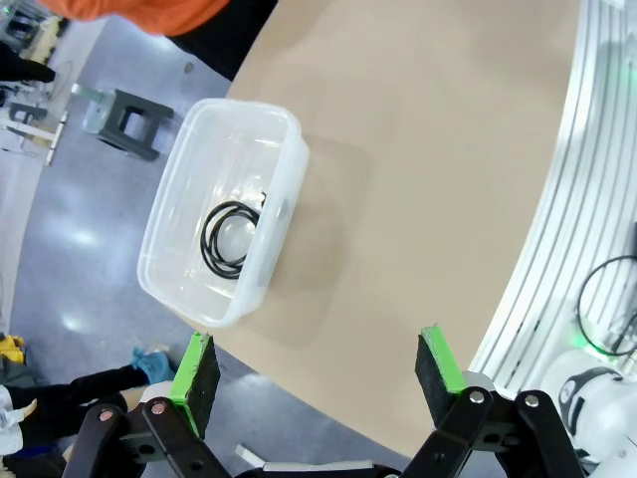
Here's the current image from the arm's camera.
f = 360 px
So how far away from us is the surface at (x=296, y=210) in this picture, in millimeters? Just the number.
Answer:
591
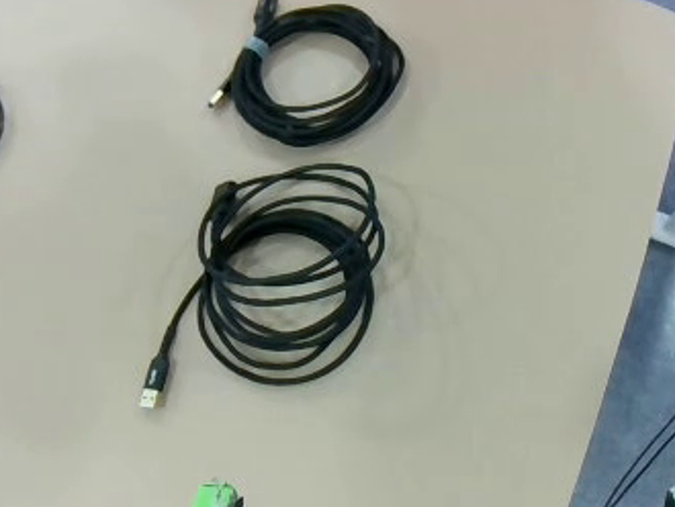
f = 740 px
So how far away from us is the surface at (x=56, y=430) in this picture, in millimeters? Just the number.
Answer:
482
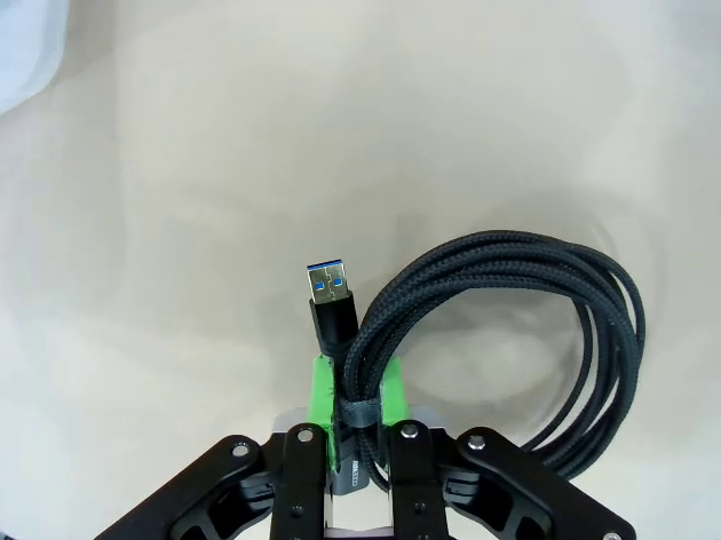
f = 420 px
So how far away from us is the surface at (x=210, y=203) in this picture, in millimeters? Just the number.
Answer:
157
